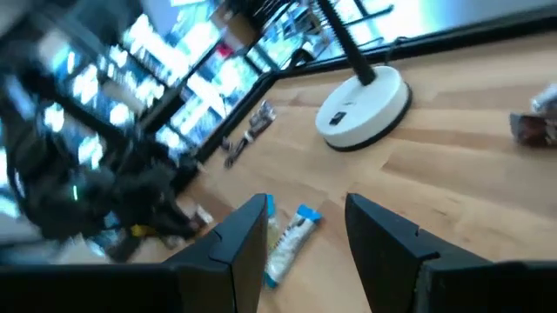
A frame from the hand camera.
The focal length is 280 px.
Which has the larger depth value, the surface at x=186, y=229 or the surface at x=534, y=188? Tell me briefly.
It's the surface at x=186, y=229.
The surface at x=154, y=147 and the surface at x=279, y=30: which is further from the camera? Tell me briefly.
Farther: the surface at x=279, y=30
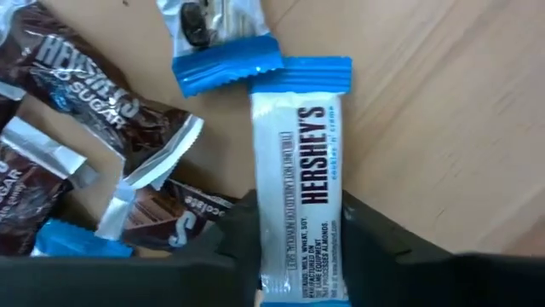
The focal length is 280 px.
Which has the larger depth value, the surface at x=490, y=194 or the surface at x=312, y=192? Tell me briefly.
It's the surface at x=490, y=194.
